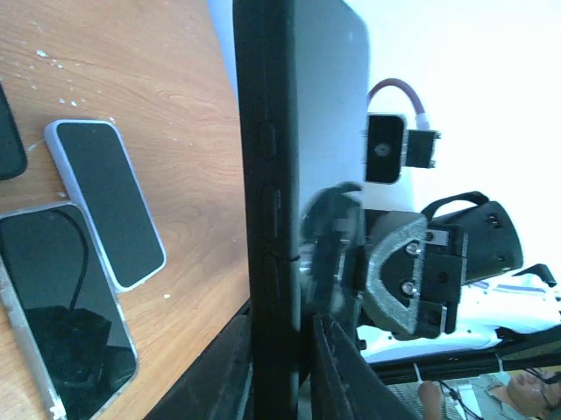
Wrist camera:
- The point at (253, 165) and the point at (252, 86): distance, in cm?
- About 1.6 centimetres.
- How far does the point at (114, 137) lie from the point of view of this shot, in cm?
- About 32.5 centimetres.
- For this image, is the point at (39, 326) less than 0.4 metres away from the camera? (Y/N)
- Y.
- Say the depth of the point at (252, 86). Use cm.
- About 6.8 centimetres.
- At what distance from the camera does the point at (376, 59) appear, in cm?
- About 71.1 centimetres.
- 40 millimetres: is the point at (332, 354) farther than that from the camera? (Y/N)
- Y.
